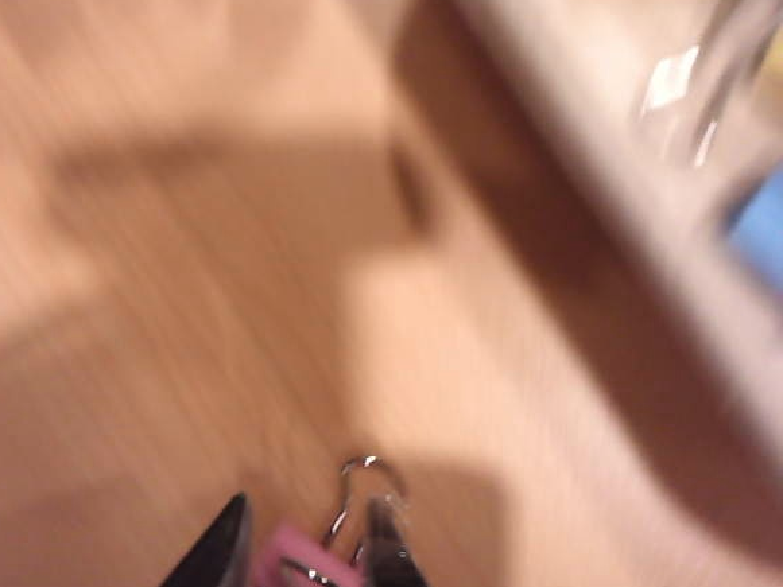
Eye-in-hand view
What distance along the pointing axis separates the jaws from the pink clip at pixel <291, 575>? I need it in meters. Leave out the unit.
0.01
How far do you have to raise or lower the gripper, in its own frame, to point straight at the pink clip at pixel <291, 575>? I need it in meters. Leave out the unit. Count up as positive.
-0.04
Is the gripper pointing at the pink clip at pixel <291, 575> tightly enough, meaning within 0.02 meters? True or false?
false
